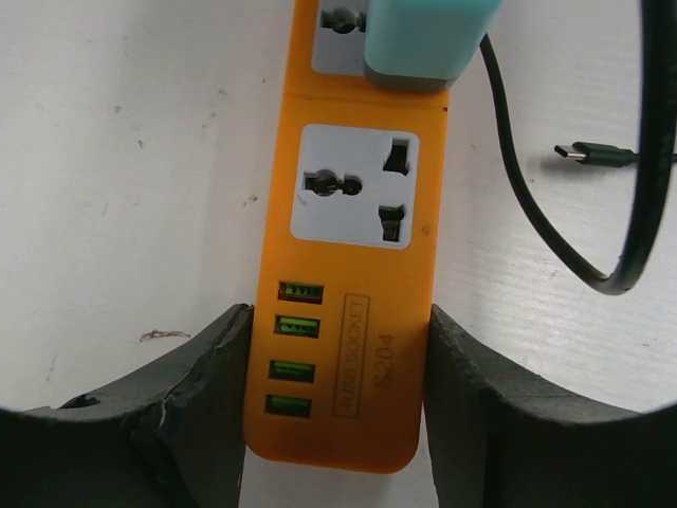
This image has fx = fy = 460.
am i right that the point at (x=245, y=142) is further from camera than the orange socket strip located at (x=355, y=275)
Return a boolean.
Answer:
True
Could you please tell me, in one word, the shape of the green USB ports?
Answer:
Rectangular
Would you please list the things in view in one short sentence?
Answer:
An orange power strip with a light blue plug-in item, a black cable, a small dark connector and two dark gripper fingers are on or above a pale surface.
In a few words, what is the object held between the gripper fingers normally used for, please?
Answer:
Powering and charging several devices
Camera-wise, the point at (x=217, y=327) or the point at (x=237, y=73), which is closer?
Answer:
point at (x=217, y=327)
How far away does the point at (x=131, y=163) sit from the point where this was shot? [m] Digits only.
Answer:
0.15
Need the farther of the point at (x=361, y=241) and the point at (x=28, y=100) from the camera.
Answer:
point at (x=28, y=100)
